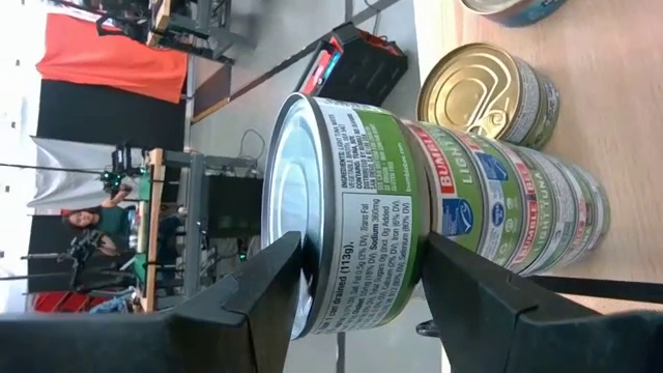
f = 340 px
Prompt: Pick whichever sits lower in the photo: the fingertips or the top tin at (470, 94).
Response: the fingertips

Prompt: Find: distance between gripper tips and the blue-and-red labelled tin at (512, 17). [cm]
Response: 25.3

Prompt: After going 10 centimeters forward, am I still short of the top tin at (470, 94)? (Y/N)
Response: Y

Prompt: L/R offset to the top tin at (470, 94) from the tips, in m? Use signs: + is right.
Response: 0.089

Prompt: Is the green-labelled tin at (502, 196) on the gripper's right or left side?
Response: right

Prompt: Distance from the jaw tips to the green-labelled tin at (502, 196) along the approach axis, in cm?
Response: 3.4

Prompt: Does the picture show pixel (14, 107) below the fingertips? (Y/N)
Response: N

